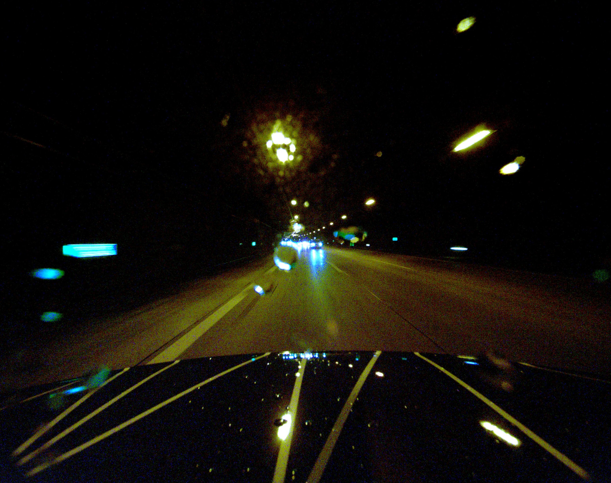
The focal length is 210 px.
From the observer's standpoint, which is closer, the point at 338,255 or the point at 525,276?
the point at 525,276

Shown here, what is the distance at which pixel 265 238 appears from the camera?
31.3 metres

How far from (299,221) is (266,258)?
59.3ft

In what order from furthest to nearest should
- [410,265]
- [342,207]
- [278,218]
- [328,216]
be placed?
[278,218] > [328,216] > [342,207] > [410,265]

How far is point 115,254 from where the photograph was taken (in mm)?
6351

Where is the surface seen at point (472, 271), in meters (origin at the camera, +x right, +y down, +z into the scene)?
(7.56, 1.26, 9.76)

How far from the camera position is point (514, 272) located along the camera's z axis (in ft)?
30.4

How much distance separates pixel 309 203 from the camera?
1941cm

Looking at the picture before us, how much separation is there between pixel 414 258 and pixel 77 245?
18.3m

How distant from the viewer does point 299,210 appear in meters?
24.3

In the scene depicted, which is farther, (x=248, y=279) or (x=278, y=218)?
(x=278, y=218)

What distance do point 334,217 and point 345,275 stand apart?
22.5 metres

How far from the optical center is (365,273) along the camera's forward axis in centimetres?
1025

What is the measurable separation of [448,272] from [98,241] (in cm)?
1274

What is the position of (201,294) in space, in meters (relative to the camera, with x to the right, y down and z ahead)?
(-3.55, 1.71, 7.27)

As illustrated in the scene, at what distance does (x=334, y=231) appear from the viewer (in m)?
64.0

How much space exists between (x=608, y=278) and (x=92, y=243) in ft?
50.3

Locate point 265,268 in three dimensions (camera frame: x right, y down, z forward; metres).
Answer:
(-2.72, 1.59, 14.10)

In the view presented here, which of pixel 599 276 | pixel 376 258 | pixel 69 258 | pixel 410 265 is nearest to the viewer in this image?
pixel 69 258

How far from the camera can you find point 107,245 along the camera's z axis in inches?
239

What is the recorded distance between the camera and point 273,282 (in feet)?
29.9

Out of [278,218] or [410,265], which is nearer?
[410,265]

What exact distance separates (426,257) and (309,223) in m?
27.1
